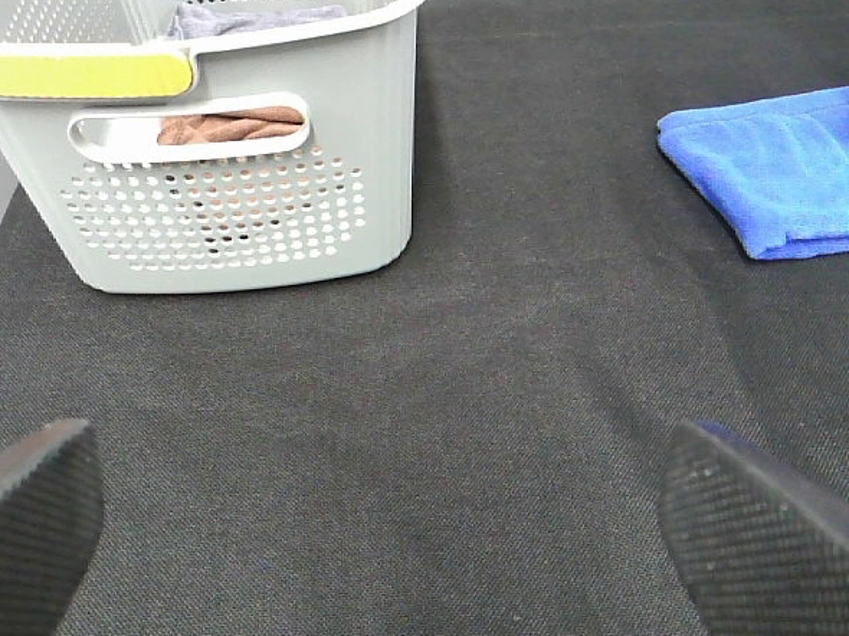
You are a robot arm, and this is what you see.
<question>The grey perforated plastic basket seen at (245,157), the towel seen at (769,163): which is nearer to the fingertips?</question>
<answer>grey perforated plastic basket</answer>
